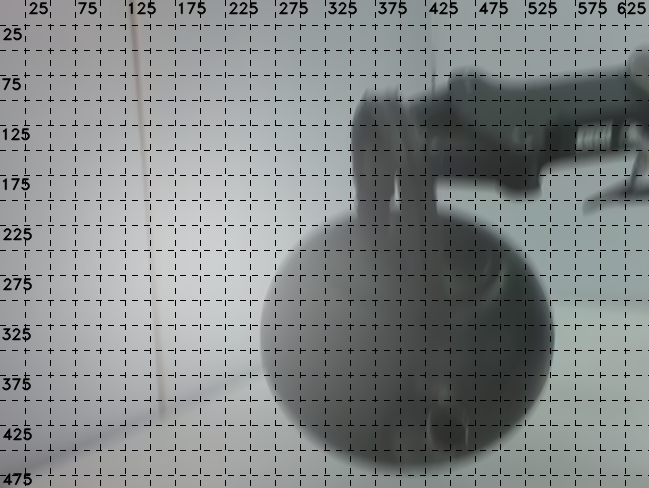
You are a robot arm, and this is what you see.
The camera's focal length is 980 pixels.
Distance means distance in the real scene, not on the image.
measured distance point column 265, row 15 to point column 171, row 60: 0.107m.
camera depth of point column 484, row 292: 0.377m.
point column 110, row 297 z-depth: 0.612m.
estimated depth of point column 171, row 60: 0.644m.
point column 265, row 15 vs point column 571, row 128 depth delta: 0.296m.
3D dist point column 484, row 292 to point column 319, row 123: 0.432m.
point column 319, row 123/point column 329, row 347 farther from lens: Point column 319, row 123.
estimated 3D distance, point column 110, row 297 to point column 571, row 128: 0.313m.
